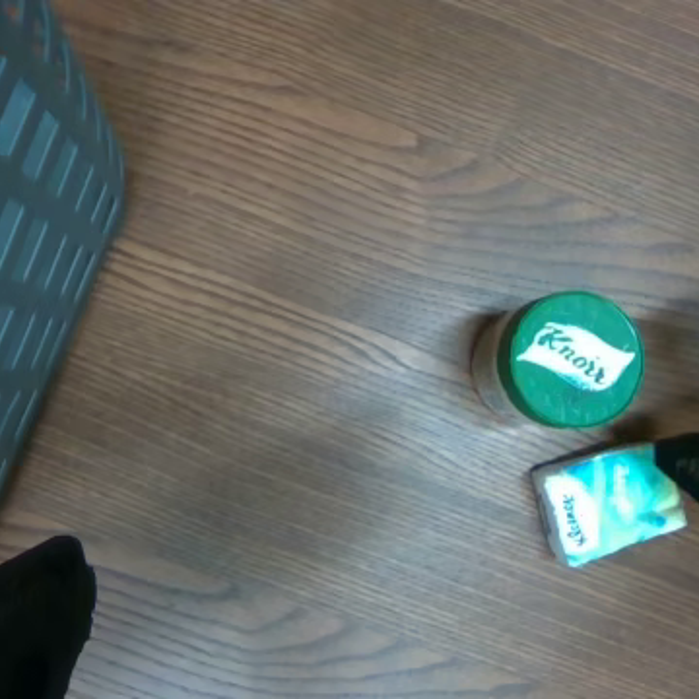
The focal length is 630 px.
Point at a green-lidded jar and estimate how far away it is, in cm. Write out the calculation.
Pixel: (558, 352)
Endpoints: (558, 294), (558, 426)
Apparent size = 426 - 294 = 132 px
Actual size ≈ 6.2 cm
Depth = focal length × actual size / apparent size = 630 × 6.2 / 132 = 29.6 cm
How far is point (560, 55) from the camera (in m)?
0.397
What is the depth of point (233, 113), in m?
0.375
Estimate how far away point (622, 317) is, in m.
0.298
